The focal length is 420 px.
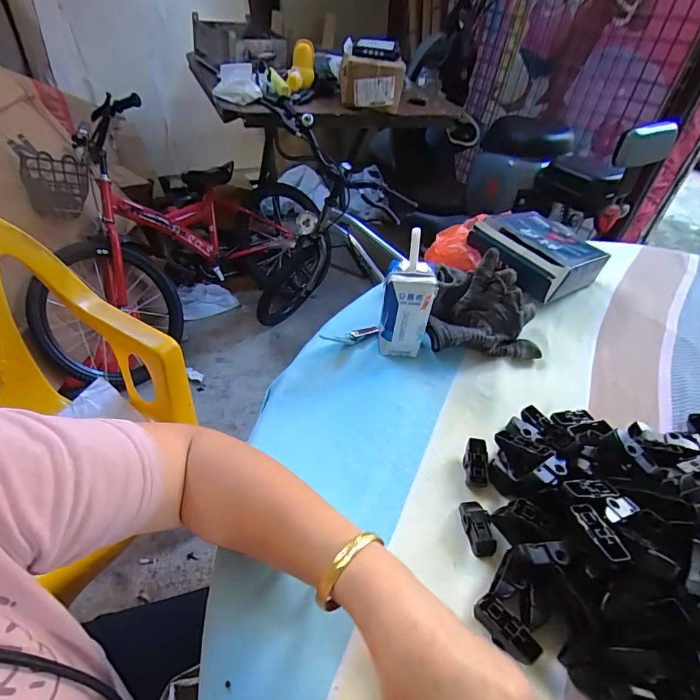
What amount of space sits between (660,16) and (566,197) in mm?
942

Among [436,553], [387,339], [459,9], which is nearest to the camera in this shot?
[436,553]

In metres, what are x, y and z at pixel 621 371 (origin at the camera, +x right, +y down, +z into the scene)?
(0.324, 0.030, 0.538)

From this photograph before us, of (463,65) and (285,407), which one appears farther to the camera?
(463,65)

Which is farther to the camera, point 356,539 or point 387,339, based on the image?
point 387,339

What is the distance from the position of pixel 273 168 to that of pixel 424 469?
8.088ft

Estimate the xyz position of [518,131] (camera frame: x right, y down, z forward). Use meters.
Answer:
(0.733, -0.950, 2.062)

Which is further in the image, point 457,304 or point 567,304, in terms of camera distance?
point 567,304

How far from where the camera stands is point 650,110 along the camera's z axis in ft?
7.57

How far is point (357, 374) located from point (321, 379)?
4.1 centimetres

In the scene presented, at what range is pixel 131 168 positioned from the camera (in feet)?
7.21

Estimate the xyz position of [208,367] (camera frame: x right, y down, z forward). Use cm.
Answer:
(-57.4, 7.6, 165.3)

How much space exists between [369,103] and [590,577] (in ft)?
5.39

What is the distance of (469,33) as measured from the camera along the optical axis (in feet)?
7.30

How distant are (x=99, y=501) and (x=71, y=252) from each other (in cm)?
153.1

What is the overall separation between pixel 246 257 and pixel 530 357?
1637 mm

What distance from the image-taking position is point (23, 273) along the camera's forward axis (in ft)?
4.10

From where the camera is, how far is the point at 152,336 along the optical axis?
0.84 m

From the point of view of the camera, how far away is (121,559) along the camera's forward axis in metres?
1.02

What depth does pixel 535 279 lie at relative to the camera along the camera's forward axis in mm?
583

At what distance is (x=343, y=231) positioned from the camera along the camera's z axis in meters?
1.58

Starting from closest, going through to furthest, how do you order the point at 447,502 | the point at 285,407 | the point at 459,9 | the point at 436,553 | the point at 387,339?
the point at 436,553 → the point at 447,502 → the point at 285,407 → the point at 387,339 → the point at 459,9

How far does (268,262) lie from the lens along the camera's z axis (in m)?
2.03
